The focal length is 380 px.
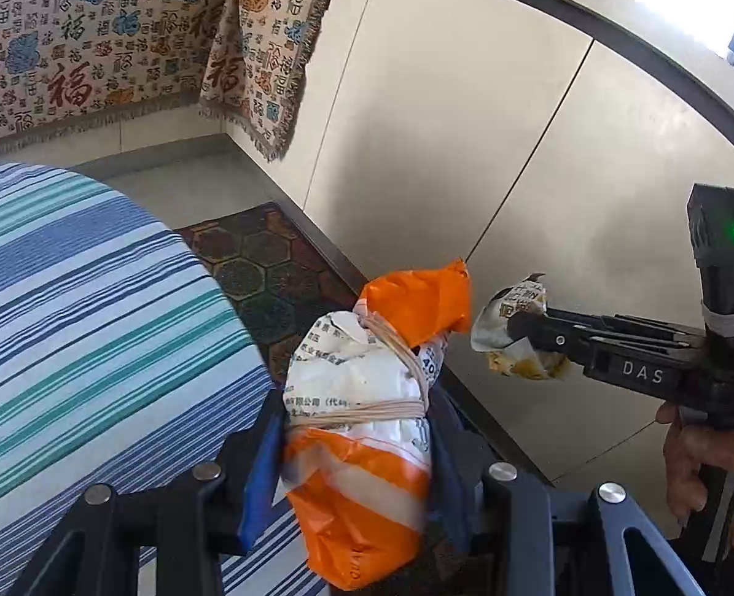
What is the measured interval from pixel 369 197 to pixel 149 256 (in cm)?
55.5

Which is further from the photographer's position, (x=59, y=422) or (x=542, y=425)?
(x=542, y=425)

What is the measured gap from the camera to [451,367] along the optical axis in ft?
2.421

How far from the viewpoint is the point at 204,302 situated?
9.07 inches

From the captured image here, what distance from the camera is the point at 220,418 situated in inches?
7.21

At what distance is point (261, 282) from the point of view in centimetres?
86.6

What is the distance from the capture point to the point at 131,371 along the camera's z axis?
17.9cm

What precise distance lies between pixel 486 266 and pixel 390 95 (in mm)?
346

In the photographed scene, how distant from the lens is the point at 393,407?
0.097 metres

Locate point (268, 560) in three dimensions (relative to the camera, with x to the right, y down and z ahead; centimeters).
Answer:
(-4.5, 12.3, 14.1)

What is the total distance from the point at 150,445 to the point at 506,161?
0.548m

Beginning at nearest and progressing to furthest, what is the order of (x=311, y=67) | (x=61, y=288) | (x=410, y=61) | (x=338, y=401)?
(x=338, y=401), (x=61, y=288), (x=410, y=61), (x=311, y=67)

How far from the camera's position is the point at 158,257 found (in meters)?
0.239

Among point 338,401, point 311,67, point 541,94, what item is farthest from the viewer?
point 311,67

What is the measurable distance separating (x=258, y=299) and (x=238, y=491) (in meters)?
0.790

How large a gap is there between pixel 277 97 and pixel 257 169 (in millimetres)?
321

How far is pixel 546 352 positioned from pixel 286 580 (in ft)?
0.597

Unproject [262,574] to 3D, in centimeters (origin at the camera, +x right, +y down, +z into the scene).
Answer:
(-4.7, 12.8, 13.5)

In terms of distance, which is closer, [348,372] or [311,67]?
[348,372]

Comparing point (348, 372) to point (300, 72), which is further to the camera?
point (300, 72)

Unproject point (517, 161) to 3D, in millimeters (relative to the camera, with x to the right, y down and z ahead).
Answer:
(221, -199, 495)

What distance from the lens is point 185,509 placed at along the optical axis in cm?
6.0

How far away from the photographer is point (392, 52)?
22.22 inches
